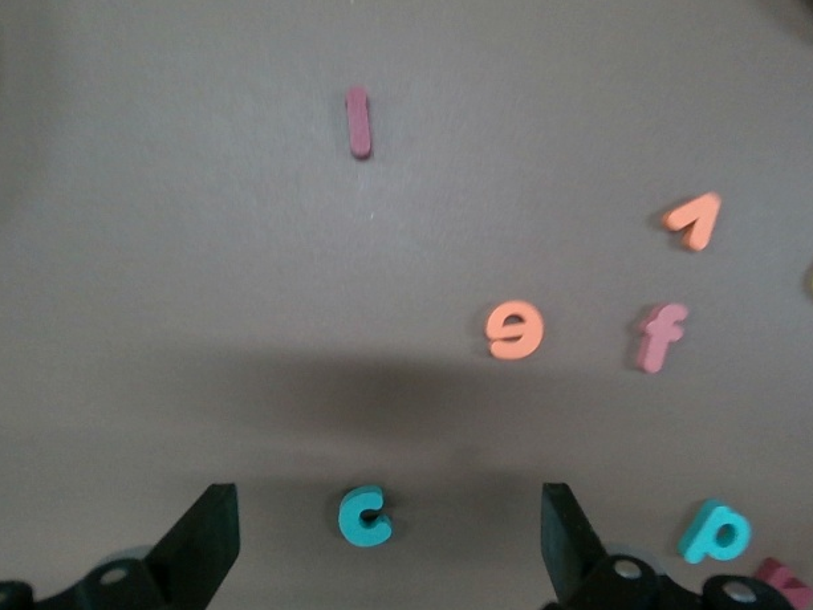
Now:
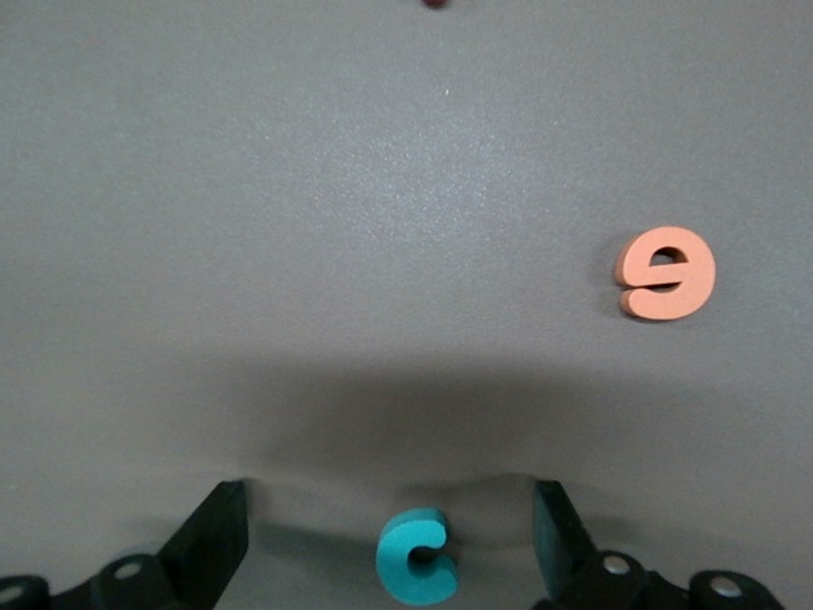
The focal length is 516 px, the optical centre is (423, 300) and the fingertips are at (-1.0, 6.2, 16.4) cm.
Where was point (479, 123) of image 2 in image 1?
[393, 234]
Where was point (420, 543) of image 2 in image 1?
[366, 507]
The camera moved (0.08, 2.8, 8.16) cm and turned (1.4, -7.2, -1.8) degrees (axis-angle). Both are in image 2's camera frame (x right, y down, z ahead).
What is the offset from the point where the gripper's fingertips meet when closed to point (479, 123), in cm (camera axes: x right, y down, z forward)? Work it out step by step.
Match in image 1: (393, 234)
Lens distortion: small
With the camera's turn undone = (393, 234) rotated by (-1.4, 7.2, 1.8) degrees = (460, 247)
Shift in y = 247 − 123 = 124 px
Pixels from centre = 247 − 300 = -53 px
Depth = (focal length × move down − pixels from centre × move ahead) / shift = (516 × 2.8 − (-53) × 8.16) / 124 = (1444.8 − (-432.48)) / 124 = 1877.28 / 124 = 15.1 cm
Right of the camera = (x − centre x) × depth / focal length = (479 − 423) × 15.1 / 516 = 1.6 cm
Down from the camera = (y − centre y) × depth / focal length = (123 − 300) × 15.1 / 516 = -5.2 cm
From the fingertips = (right, down, depth) − fingertips = (1.6, -5.2, 15.1) − (-1.0, 6.2, 16.4) = (2.6, -11.4, -1.3) cm
Would closing now pinch that exact spot? no
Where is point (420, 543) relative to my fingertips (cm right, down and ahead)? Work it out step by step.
Match in image 1: (366, 507)
Lens distortion: small
With the camera's turn undone = (366, 507) rotated by (-1.4, 7.2, 1.8) degrees = (424, 519)
Shift in y = 519 − 543 = -24 px
Pixels from centre = 519 − 300 = 219 px
Depth = (focal length × move down − pixels from centre × move ahead) / shift = (516 × 2.8 − 219 × 8.16) / (-24) = (1444.8 − 1787.04) / (-24) = -342.24 / (-24) = 14.3 cm
Right of the camera = (x − centre x) × depth / focal length = (420 − 423) × 14.3 / 516 = -0.1 cm
Down from the camera = (y − centre y) × depth / focal length = (543 − 300) × 14.3 / 516 = 6.7 cm
From the fingertips = (right, down, depth) − fingertips = (-0.1, 6.7, 14.3) − (-1.0, 6.2, 16.4) = (0.9, 0.5, -2.1) cm
Would closing now pinch that exact spot? yes
